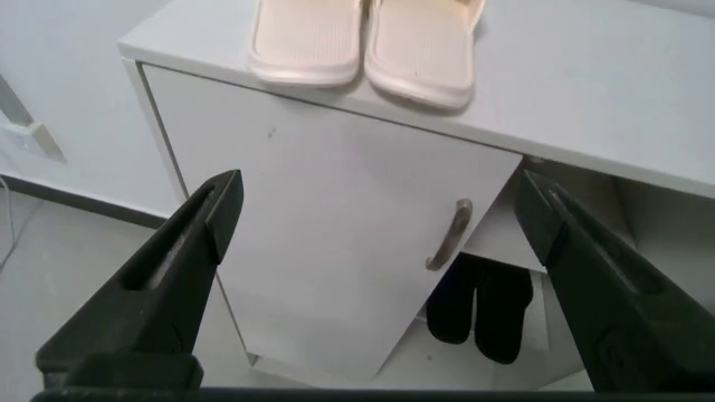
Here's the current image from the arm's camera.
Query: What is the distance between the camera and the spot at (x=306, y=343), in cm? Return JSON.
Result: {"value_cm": 63.7}
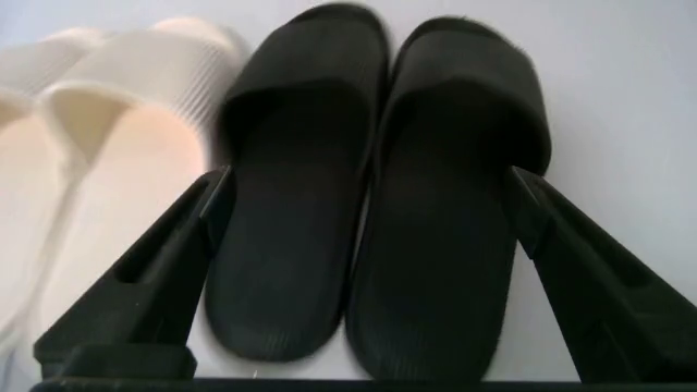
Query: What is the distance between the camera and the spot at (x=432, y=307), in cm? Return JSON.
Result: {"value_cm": 19.1}
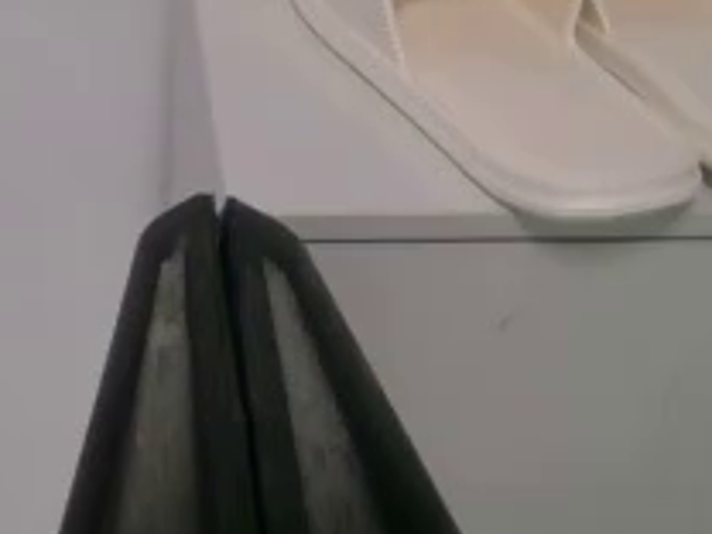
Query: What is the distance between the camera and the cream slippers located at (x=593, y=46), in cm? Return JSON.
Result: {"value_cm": 37.6}
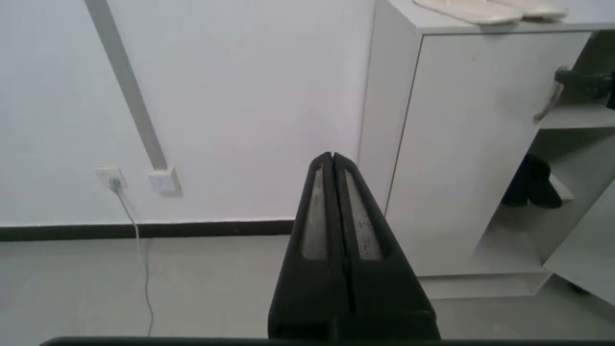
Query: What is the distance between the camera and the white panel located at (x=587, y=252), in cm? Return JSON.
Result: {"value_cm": 64.4}
